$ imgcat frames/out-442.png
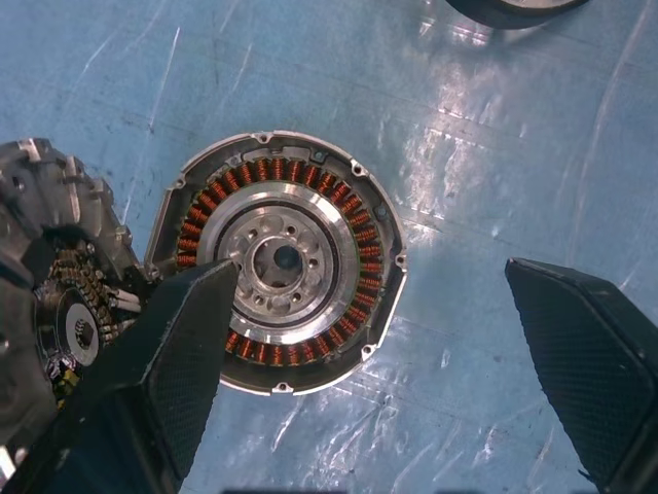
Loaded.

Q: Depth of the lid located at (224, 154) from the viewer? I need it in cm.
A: 14.6 cm.
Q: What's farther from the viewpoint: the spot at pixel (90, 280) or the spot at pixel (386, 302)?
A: The spot at pixel (386, 302).
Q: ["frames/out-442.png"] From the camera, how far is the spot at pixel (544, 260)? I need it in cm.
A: 16.5 cm.
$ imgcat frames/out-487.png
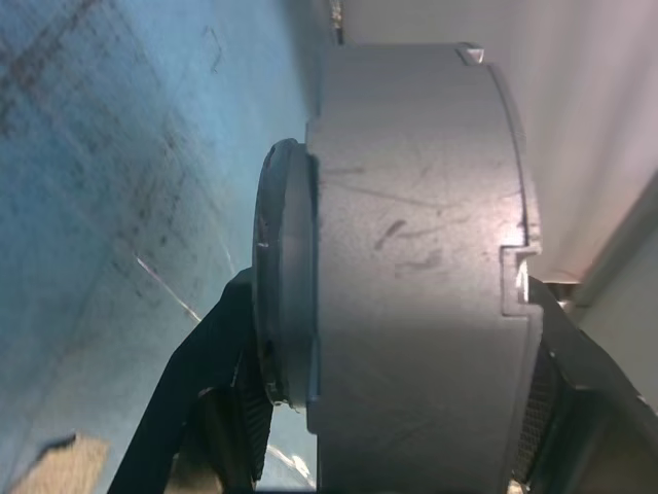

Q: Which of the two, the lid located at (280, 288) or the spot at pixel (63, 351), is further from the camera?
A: The spot at pixel (63, 351).
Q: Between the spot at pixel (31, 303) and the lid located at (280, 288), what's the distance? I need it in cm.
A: 6.2 cm.
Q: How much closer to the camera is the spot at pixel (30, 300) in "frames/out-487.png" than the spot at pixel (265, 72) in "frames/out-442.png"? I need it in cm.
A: 8.4 cm.
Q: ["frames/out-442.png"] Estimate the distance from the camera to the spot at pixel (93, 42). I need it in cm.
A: 17.8 cm.
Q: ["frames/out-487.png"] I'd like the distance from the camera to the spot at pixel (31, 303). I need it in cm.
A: 8.6 cm.
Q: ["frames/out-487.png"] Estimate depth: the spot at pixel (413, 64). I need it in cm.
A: 6.8 cm.
